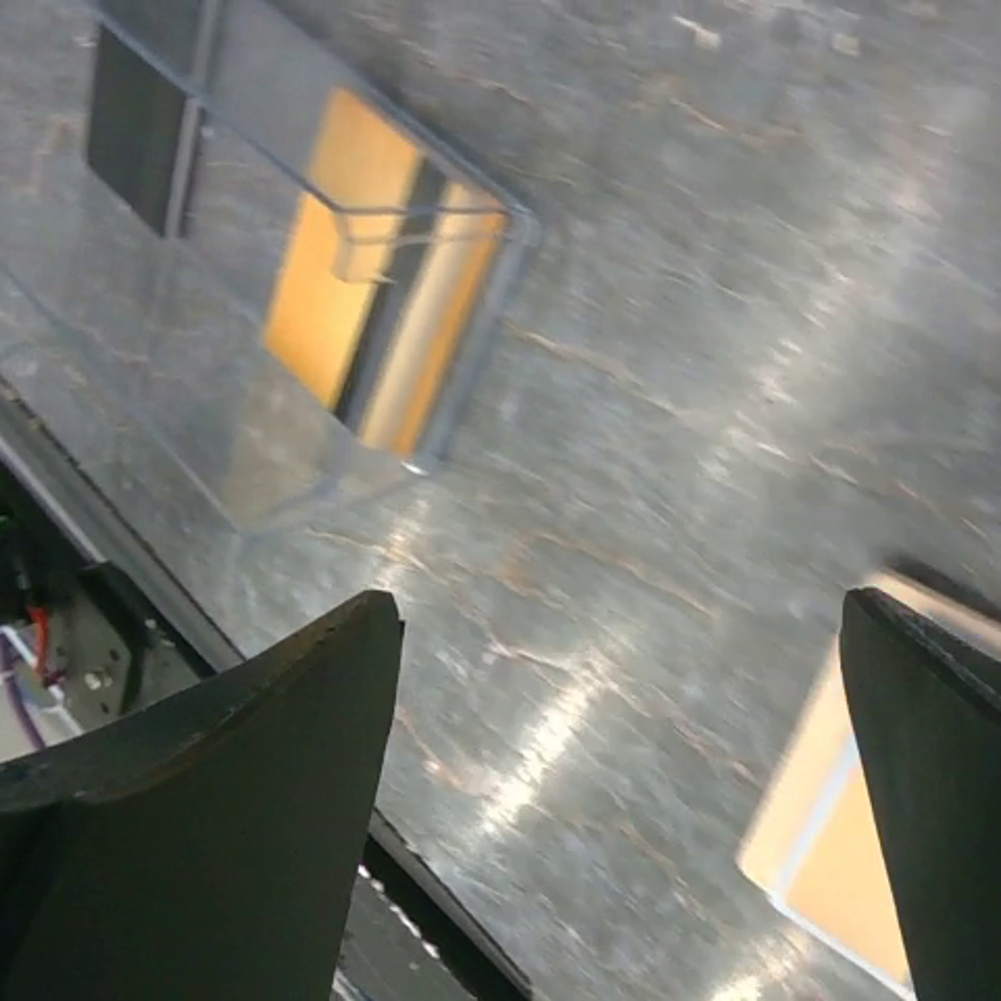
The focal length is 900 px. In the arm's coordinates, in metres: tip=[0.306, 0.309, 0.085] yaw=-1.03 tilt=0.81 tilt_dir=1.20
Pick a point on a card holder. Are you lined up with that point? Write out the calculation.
Card holder: at (835, 837)
Where the gripper would land if lowered vertically: (797, 501)
Offset right in the image ≈ 0.016 m
Offset up in the image ≈ -0.083 m
Image right, in the arm's axes = (cos(yaw), sin(yaw)) = (cos(-1.03), sin(-1.03)) = (0.515, -0.857)
Image up, in the arm's axes = (-sin(yaw), cos(yaw)) = (0.857, 0.515)
Move = offset right * image right + offset up * image up = 0.016 * (0.515, -0.857) + (-0.083) * (0.857, 0.515) = (-0.063, -0.056) m
New position = tip + move = (0.306, 0.309) + (-0.063, -0.056) = (0.243, 0.253) m
Length of the move = sqrt((-0.063)^2 + (-0.056)^2) = 0.084 m
Lined up (within 0.02 m)? 0.084 >= 0.02, so no
